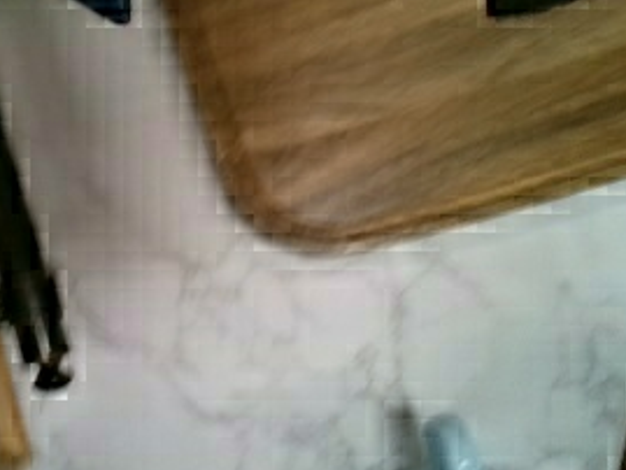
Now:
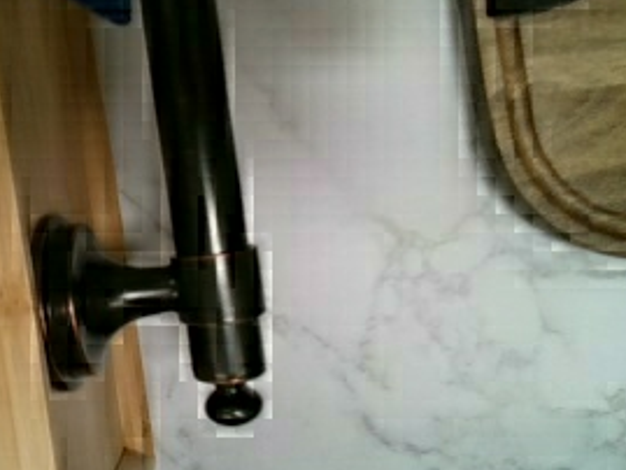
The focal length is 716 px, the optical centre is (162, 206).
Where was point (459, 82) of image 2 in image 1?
[209, 150]
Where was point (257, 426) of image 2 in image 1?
[109, 424]
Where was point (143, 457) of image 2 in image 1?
[21, 457]
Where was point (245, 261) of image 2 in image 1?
[41, 274]
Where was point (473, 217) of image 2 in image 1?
[234, 245]
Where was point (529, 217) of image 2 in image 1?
[269, 239]
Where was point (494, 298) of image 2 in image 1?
[260, 297]
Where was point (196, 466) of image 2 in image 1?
[67, 462]
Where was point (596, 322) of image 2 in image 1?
[332, 302]
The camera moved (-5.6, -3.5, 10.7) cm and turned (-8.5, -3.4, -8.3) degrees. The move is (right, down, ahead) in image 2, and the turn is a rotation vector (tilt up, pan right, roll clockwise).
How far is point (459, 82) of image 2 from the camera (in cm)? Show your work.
Same point in image 1: (209, 150)
Lens distortion: small
Without the rotation = (209, 150) rotated by (8.5, 3.4, 8.3) degrees = (269, 52)
Disparity in x = 269 - 459 = -190 px
Pixels from centre = 269 - 162 = 107 px
Depth = (focal length * move right - pixels from centre * move ahead) / disparity = (716 * (-5.6) - 107 * 10.7) / (-190) = (-4009.6 - 1144.9) / (-190) = -5154.5 / (-190) = 27.1 cm
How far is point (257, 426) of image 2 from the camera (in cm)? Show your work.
Same point in image 1: (109, 424)
Lens distortion: small
Without the rotation = (109, 424) rotated by (8.5, 3.4, 8.3) degrees = (130, 305)
Disparity in x = 130 - 257 = -127 px
Pixels from centre = 130 - 162 = -32 px
Depth = (focal length * move right - pixels from centre * move ahead) / disparity = (716 * (-5.6) - (-32) * 10.7) / (-127) = (-4009.6 - (-342.4)) / (-127) = -3667.2 / (-127) = 28.9 cm
